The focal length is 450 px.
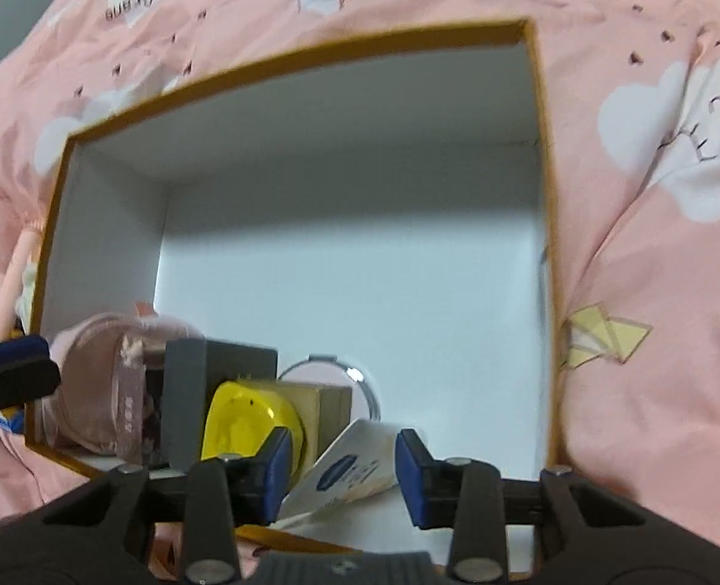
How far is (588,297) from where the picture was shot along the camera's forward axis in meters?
0.197

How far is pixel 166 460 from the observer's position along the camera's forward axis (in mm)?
228

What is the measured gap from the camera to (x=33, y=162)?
390 millimetres

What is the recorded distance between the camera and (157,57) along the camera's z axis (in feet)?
1.247

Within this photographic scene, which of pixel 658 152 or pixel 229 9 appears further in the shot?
pixel 229 9

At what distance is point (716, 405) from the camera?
0.138m

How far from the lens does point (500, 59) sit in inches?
7.45

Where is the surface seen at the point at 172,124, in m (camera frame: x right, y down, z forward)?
(-0.118, -0.110, 0.262)

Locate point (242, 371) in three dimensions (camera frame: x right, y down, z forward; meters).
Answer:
(-0.069, 0.045, 0.259)

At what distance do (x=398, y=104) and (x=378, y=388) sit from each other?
6.48 inches

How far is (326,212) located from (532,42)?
0.598 feet

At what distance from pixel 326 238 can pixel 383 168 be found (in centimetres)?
6.1

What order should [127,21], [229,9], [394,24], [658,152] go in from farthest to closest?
[127,21] → [229,9] → [394,24] → [658,152]

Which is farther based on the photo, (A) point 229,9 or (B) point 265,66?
(A) point 229,9

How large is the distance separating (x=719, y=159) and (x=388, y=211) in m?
0.222

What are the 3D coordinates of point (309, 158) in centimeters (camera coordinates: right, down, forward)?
(-3.6, -9.6, 31.6)

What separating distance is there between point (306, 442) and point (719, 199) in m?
0.274

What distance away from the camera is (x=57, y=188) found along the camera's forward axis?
0.259 metres

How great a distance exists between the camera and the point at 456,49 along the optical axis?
0.618 feet

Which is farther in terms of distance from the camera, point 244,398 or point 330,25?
point 330,25

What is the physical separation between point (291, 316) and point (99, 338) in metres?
0.125

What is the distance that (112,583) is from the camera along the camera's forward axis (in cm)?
4.4

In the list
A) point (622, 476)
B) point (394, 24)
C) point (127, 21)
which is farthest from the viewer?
point (127, 21)
